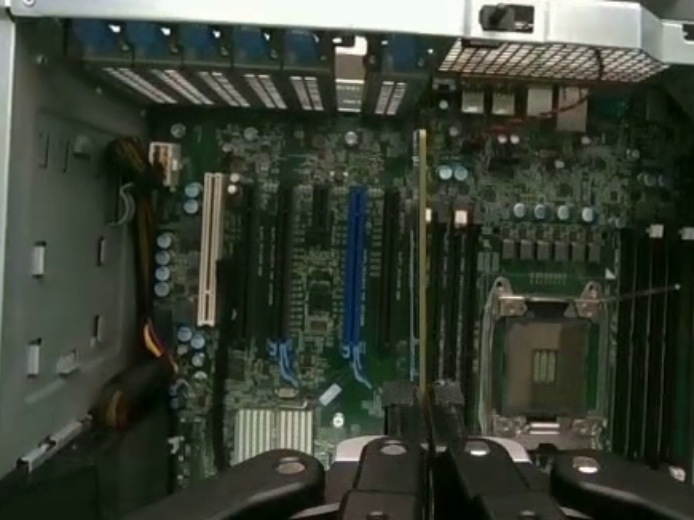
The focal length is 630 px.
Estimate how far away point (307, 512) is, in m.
0.096
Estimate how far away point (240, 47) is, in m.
0.251
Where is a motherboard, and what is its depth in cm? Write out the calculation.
Pixel: (347, 257)
Opposite edges: (157, 300), (669, 261)
Apparent size = √((669 - 157)² + (300 - 261)²) = 513 px
Actual size ≈ 30.4 cm
Depth = focal length · actual size / apparent size = 630 · 30.4 / 513 = 37.3 cm
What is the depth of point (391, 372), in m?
0.370
